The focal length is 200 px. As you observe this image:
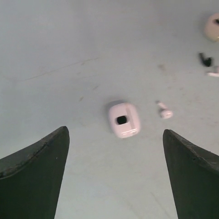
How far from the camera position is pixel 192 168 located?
0.090 metres

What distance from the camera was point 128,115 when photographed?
0.986 ft

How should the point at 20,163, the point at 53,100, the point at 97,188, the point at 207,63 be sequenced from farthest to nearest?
the point at 207,63
the point at 53,100
the point at 97,188
the point at 20,163

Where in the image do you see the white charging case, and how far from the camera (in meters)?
[123, 119], 0.299 meters

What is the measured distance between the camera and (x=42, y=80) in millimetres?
327

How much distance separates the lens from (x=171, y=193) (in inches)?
11.99

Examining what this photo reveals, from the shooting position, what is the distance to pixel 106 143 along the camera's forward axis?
31.4 cm

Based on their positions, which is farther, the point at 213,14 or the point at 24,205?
the point at 213,14

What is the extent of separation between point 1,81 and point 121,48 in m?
0.207

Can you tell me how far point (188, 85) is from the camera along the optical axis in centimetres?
34.5

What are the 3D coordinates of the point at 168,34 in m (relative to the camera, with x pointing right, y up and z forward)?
(0.112, 0.141, 0.363)

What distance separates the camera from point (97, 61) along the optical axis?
34.1cm

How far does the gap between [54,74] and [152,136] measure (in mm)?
193

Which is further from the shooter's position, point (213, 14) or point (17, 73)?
point (213, 14)

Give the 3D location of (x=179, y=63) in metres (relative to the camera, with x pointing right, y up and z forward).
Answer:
(0.127, 0.083, 0.352)

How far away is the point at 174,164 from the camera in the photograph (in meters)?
0.116

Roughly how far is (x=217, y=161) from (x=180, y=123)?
10.06 inches

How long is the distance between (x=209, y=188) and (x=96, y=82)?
0.277 meters
